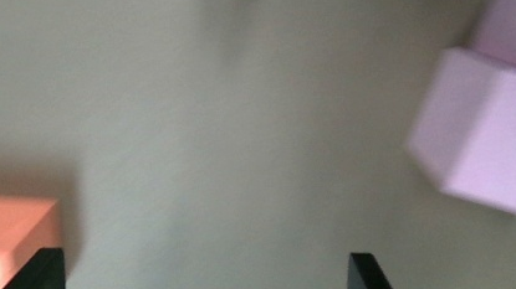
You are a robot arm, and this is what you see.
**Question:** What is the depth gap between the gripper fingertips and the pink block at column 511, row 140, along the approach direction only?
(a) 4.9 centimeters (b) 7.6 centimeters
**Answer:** a

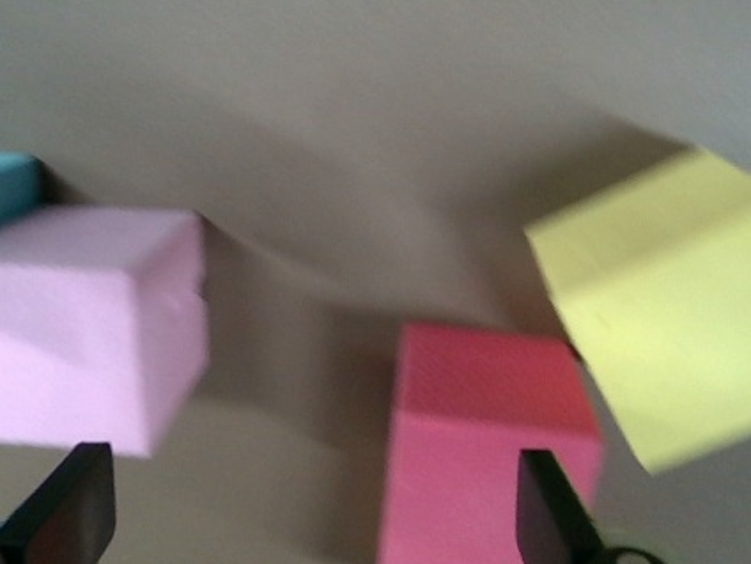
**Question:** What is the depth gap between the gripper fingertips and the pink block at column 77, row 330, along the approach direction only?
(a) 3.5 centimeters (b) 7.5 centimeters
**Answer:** a

